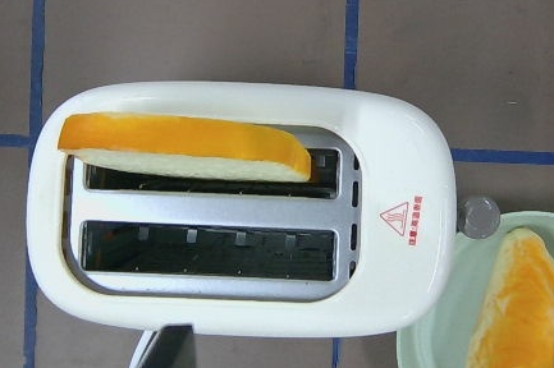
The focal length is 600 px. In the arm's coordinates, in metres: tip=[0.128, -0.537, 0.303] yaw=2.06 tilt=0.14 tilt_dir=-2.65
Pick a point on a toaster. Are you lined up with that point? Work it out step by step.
Toaster: at (340, 253)
Going straight down, the gripper lands at: (352, 240)
Error right in the picture ≈ -0.006 m
Error up in the picture ≈ -0.007 m
Picture right, in the arm's axes = (cos(yaw), sin(yaw)) = (cos(2.06), sin(2.06)) = (-0.470, 0.883)
Picture up, in the arm's axes = (-sin(yaw), cos(yaw)) = (-0.883, -0.470)
Move = error right · picture right + error up · picture up = -0.006 · (-0.470, 0.883) + (-0.007) · (-0.883, -0.470) = (0.009, -0.002) m
Goal = tip + move = (0.128, -0.537) + (0.009, -0.002) = (0.137, -0.539) m
Length of the move = √(0.009² + (-0.002)²) = 0.009 m
Lined up (within 0.02 m)? 0.009 < 0.02, so yes
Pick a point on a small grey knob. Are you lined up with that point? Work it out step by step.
Small grey knob: at (480, 215)
Going straight down, the gripper lands at: (352, 240)
Error right in the picture ≈ 0.071 m
Error up in the picture ≈ 0.008 m
Picture right, in the arm's axes = (cos(yaw), sin(yaw)) = (cos(2.06), sin(2.06)) = (-0.470, 0.883)
Picture up, in the arm's axes = (-sin(yaw), cos(yaw)) = (-0.883, -0.470)
Move = error right · picture right + error up · picture up = 0.071 · (-0.470, 0.883) + 0.008 · (-0.883, -0.470) = (-0.040, 0.059) m
Goal = tip + move = (0.128, -0.537) + (-0.040, 0.059) = (0.088, -0.478) m
Length of the move = √((-0.040)² + 0.059²) = 0.071 m
Lined up (within 0.02 m)? 0.071 ≥ 0.02, so no
